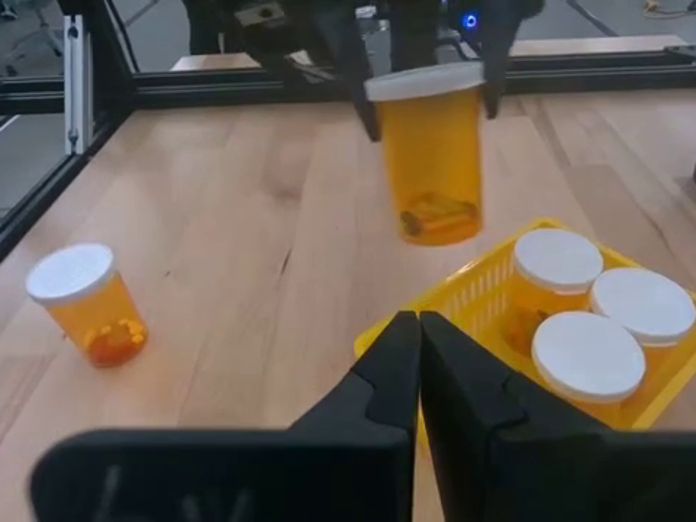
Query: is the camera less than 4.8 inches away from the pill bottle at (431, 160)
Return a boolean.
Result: False
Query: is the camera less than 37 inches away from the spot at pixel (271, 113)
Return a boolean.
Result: True
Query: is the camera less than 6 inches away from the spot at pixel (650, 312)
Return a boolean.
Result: False
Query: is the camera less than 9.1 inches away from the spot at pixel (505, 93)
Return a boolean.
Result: False
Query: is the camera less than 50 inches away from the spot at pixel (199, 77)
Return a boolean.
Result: True
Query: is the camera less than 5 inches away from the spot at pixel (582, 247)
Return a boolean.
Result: False
